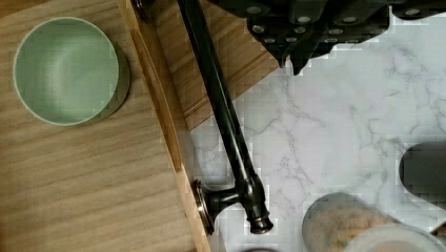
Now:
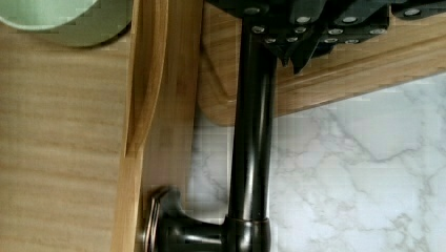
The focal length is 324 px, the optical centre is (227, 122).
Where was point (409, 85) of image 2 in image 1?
[261, 82]
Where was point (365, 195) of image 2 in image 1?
[260, 155]
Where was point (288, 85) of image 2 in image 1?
[191, 109]
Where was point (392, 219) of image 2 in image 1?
[279, 162]
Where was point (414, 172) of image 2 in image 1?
[282, 131]
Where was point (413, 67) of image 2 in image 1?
[257, 72]
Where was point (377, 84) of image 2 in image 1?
[241, 89]
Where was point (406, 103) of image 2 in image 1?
[263, 93]
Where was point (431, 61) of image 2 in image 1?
[266, 65]
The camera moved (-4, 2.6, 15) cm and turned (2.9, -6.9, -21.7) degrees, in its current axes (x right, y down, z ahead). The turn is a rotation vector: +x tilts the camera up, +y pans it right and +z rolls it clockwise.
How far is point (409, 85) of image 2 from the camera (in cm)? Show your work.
Match in image 1: (261, 82)
Lens distortion: small
With the camera's turn undone = (261, 82) rotated by (-2.9, 6.9, 21.7) degrees = (310, 121)
Parallax in x = 310 - 409 = -99 px
Pixels from centre = 310 - 227 = 83 px
Depth = (focal length * move right - pixels from centre * move ahead) / parallax = (324 * (-4) - 83 * 15) / (-99) = (-1296 - 1245) / (-99) = -2541 / (-99) = 25.7 cm
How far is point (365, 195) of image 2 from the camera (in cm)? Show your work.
Match in image 1: (260, 155)
Lens distortion: small
With the camera's turn undone = (260, 155) rotated by (-2.9, 6.9, 21.7) degrees = (281, 190)
Parallax in x = 281 - 365 = -84 px
Pixels from centre = 281 - 227 = 54 px
Depth = (focal length * move right - pixels from centre * move ahead) / parallax = (324 * (-4) - 54 * 15) / (-84) = (-1296 - 810) / (-84) = -2106 / (-84) = 25.1 cm
